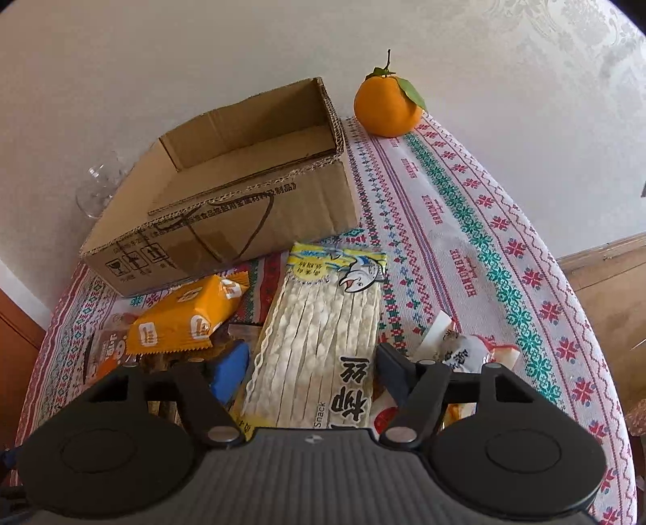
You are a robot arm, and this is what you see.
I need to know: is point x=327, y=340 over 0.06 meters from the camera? yes
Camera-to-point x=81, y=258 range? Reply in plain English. About 0.212 meters from the camera.
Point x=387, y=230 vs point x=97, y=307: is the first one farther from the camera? no
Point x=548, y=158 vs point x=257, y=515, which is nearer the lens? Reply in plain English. Point x=257, y=515 is the nearer one.
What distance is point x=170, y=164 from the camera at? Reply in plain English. That's 0.391 meters.
